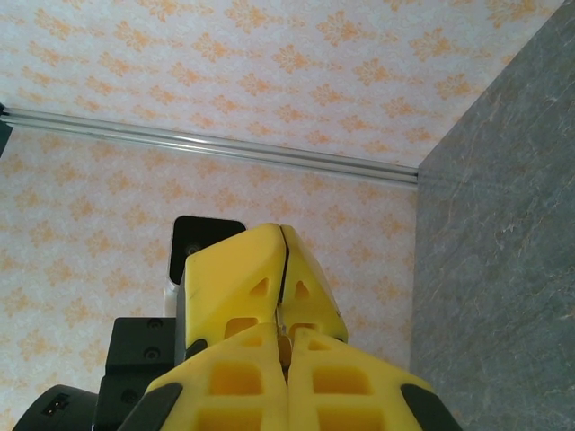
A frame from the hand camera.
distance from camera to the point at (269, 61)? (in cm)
53.8

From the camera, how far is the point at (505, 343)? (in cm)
36.6

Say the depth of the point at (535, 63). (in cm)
39.0

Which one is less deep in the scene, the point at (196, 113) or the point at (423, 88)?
point at (423, 88)

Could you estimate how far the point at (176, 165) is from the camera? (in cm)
79.6

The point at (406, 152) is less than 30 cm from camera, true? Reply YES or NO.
NO.

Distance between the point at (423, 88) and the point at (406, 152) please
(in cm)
20.2

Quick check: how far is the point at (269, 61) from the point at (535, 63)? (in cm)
34.7

